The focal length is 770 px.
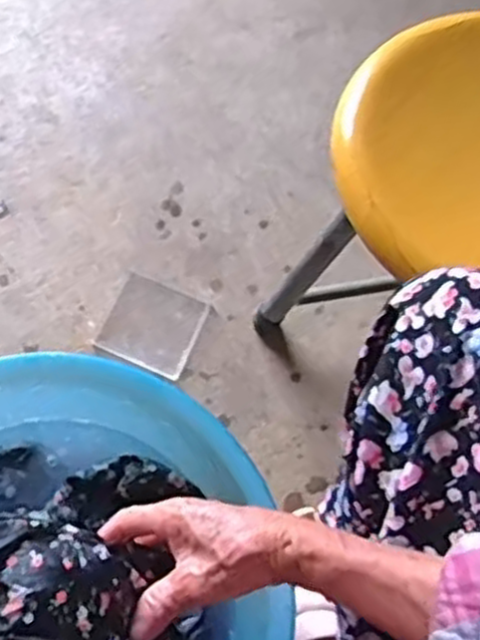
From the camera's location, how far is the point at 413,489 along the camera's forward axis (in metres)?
0.478

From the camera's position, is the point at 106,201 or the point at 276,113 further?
the point at 276,113

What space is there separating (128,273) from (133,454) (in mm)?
226

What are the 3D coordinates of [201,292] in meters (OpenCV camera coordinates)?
(-0.045, -0.031, 0.867)

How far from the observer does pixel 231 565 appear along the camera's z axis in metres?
0.459

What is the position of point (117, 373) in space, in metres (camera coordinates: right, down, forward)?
(-0.109, 0.047, 0.669)

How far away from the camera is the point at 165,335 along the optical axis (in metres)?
0.837

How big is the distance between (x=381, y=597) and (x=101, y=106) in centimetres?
72.3

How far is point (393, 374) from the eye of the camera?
506 millimetres

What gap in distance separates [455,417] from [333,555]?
11.1 cm

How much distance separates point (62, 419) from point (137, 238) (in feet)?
0.817

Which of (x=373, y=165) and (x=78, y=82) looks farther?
(x=78, y=82)

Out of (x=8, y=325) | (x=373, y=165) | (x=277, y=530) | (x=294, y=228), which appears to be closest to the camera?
(x=277, y=530)

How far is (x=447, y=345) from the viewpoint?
48.5 cm

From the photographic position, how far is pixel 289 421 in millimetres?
826

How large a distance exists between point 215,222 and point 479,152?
342 millimetres

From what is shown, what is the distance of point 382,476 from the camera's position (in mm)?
508

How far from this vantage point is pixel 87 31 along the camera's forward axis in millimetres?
1006

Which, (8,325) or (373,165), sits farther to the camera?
(8,325)

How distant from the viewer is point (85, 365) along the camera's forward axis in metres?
0.670

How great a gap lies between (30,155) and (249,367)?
0.372 meters

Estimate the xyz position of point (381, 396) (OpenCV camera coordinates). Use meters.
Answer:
(0.089, 0.049, 0.508)

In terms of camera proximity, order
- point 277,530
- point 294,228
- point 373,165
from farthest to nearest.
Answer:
point 294,228 → point 373,165 → point 277,530
